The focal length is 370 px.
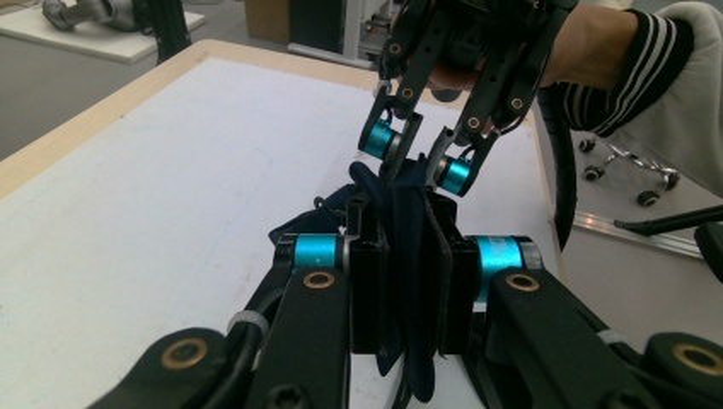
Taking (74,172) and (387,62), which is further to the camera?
(74,172)

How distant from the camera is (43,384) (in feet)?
0.760

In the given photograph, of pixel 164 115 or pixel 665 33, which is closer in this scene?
pixel 665 33

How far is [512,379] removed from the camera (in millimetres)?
69

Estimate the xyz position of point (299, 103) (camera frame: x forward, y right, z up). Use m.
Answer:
(0.506, -0.085, 0.138)

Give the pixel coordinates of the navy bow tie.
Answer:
[408,256]

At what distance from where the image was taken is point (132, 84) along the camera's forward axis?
526mm

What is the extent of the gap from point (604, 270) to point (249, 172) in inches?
53.54

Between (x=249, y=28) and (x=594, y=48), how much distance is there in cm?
227.5

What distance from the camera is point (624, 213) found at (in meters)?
1.509

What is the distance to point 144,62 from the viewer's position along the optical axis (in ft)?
6.118

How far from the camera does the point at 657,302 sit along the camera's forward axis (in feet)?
4.013

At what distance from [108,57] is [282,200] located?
2.022 metres

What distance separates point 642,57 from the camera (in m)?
0.232

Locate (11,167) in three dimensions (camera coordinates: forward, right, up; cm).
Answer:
(37.7, -35.9, 3.7)

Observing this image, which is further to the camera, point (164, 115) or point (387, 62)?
point (164, 115)

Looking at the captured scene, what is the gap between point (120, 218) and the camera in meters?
0.331

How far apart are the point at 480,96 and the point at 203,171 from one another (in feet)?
1.021
